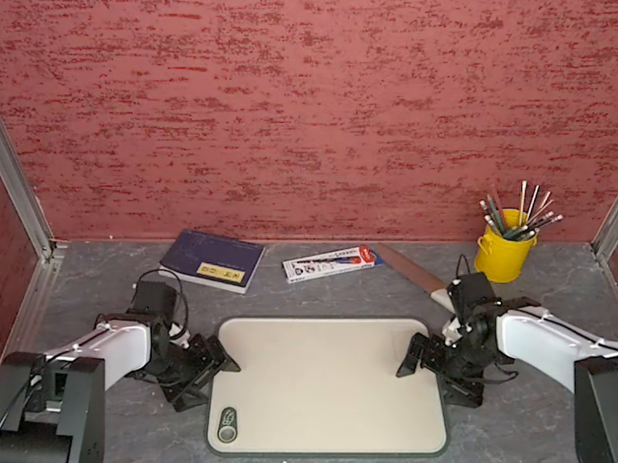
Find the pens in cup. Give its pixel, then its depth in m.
(531, 219), 1.113 m
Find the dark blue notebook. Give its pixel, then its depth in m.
(226, 264), 1.183 m
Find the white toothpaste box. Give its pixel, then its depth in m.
(301, 269), 1.173 m
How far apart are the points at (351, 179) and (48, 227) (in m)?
0.645
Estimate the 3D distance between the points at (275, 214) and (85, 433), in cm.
76.7
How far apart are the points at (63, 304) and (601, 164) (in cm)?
107.4
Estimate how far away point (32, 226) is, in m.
1.221
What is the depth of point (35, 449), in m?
0.527
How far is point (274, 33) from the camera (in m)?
0.917
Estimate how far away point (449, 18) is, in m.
0.897
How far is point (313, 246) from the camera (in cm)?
123.4
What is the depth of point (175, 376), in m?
0.872
